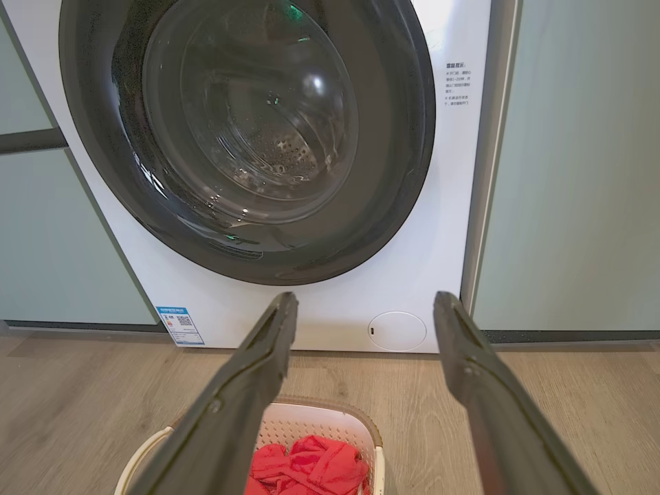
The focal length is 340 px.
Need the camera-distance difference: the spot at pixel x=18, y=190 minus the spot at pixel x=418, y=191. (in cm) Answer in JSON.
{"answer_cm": 17.5}
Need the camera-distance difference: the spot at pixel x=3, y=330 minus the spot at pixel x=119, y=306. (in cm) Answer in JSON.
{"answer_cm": 21.2}
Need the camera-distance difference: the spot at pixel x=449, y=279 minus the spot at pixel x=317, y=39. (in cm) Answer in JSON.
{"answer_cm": 16.7}
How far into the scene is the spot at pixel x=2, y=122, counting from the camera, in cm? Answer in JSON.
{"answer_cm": 54.7}
